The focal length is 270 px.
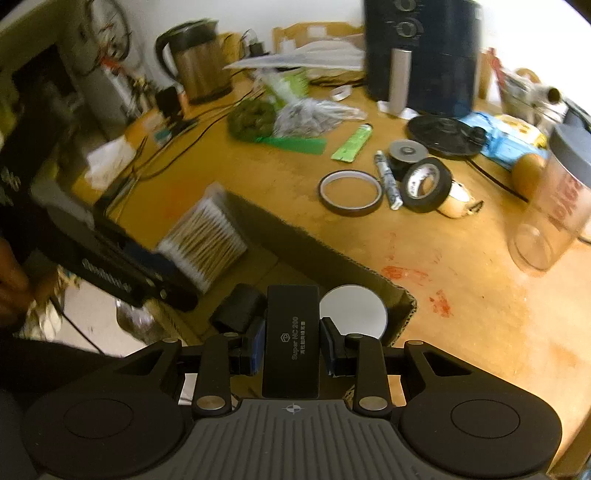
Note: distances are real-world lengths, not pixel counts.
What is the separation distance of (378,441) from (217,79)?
2.763 feet

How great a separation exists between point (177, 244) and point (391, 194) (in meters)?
0.251

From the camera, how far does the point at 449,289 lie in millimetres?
255

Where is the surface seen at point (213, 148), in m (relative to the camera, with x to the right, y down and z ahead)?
(-0.142, -0.229, 0.488)

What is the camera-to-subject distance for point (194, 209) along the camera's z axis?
0.261 metres

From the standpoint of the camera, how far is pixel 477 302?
0.241 m

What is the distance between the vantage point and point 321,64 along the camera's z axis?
1.266ft

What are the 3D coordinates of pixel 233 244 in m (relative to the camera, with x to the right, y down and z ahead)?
(-0.057, -0.027, 0.292)

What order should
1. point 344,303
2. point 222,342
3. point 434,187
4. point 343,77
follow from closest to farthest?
point 222,342, point 344,303, point 434,187, point 343,77

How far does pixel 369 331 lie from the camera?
177 millimetres

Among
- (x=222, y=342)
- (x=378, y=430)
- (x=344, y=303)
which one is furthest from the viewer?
(x=344, y=303)

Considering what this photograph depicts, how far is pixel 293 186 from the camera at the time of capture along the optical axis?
378 millimetres

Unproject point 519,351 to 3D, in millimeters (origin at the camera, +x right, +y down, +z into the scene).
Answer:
(228, 80, 201)

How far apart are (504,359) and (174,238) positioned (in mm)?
338

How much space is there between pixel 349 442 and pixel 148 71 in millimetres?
2164

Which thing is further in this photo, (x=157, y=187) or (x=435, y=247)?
(x=157, y=187)

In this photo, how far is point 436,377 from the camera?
0.068 meters

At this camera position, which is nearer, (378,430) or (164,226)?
(378,430)

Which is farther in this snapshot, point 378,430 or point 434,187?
point 434,187

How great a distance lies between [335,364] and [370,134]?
414 mm

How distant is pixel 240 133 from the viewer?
46.9 cm

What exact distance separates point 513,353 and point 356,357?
226mm

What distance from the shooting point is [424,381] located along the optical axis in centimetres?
6.7
